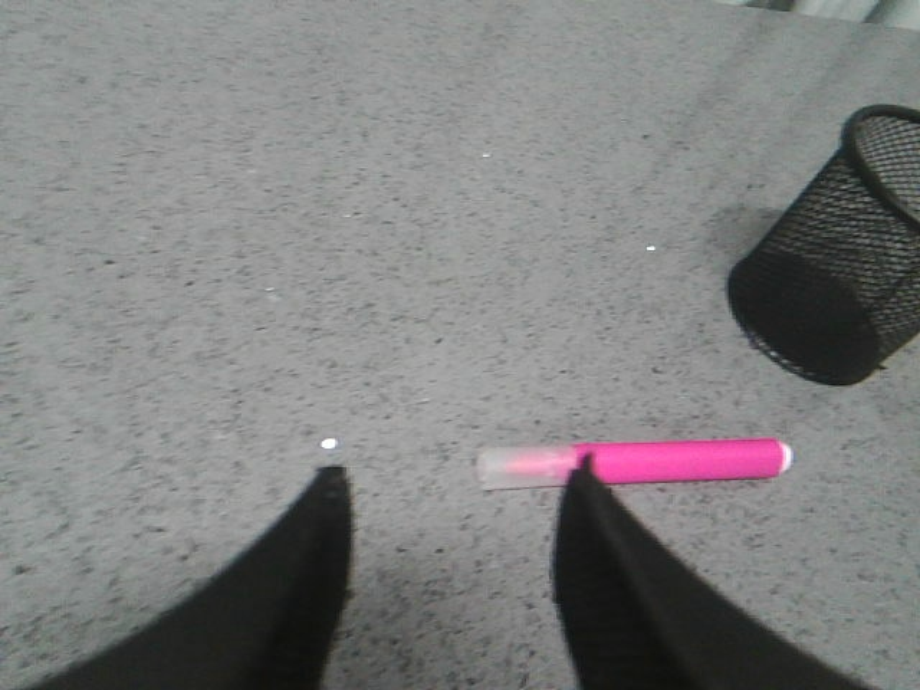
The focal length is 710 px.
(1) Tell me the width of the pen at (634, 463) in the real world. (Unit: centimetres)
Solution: 1.5 centimetres
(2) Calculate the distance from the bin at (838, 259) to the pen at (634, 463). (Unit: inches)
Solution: 4.9 inches
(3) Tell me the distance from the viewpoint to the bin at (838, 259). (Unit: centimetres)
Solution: 29.6 centimetres
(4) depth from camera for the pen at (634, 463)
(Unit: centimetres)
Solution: 26.9 centimetres
